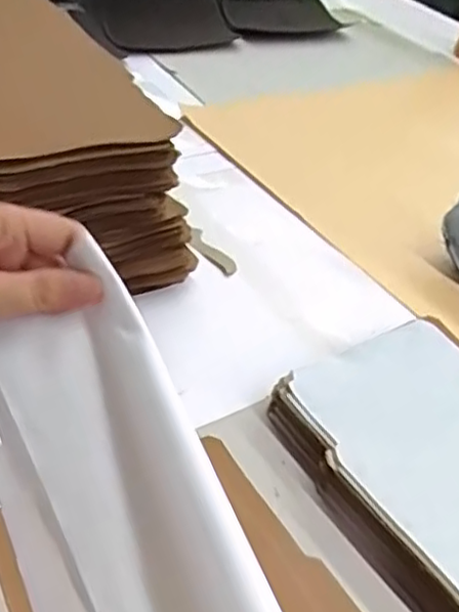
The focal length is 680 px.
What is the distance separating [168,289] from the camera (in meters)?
0.62

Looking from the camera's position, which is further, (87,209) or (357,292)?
(357,292)

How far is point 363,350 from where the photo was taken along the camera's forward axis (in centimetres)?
55.7

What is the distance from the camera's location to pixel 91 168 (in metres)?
0.50

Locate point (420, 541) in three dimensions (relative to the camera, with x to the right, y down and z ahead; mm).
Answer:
(119, 147, 425)

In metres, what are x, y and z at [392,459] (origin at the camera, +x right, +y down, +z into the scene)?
(0.113, 0.106, 0.472)

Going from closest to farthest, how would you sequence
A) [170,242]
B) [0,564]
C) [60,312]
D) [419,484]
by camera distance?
[60,312], [0,564], [419,484], [170,242]

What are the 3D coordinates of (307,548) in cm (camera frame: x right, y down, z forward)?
(5.1, 15.8, 44.4)

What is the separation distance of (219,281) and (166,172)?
0.463 ft

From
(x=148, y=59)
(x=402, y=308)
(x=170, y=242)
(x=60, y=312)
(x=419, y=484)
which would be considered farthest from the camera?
(x=148, y=59)

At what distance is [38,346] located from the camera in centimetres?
31.0

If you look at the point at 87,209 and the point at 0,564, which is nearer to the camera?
the point at 0,564

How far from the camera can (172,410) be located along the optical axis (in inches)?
10.47

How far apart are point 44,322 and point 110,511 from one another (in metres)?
0.10

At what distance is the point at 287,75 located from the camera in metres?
1.09

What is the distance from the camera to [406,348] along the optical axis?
1.811ft

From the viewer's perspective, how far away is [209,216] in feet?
2.38

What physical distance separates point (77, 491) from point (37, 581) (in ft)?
0.13

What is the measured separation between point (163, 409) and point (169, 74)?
2.753 feet

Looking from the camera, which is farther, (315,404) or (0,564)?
(315,404)

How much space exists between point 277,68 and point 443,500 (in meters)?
0.83

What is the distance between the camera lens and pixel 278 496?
0.47m

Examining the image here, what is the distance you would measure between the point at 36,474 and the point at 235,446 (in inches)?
8.86
